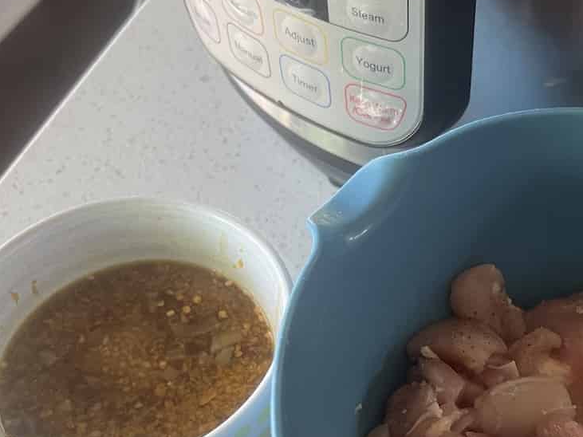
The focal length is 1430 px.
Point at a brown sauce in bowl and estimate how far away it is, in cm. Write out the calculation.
Position in the image: (130, 364)
Opposite edges: (0, 415), (263, 312)
Size in pixels = √((263 - 0)² + (415 - 312)²) = 282 px
Actual size ≈ 10.5 cm
Depth = focal length × actual size / size in pixels = 1430 × 10.5 / 282 = 53.2 cm
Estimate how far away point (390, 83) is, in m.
0.497
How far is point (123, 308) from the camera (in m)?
0.548
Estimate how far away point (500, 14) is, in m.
0.473
